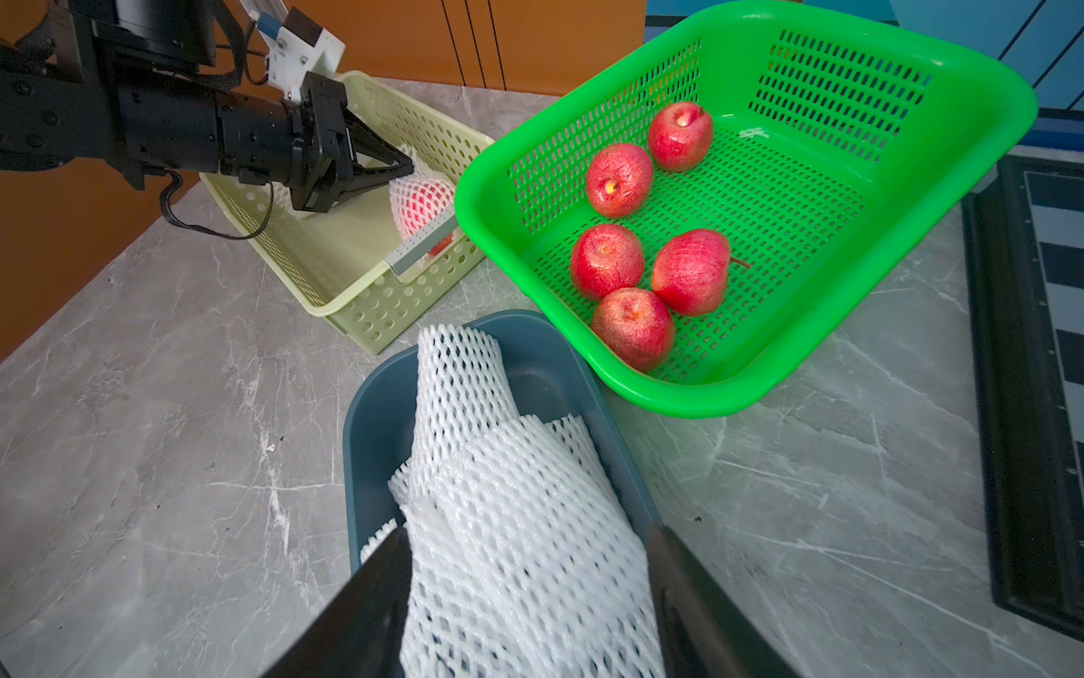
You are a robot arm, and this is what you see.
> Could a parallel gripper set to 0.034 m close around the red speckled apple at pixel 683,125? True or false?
false
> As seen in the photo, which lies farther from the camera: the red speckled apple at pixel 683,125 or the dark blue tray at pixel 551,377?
the red speckled apple
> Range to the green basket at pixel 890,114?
0.329 m
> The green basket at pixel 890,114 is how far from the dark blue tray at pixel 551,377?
0.364 m
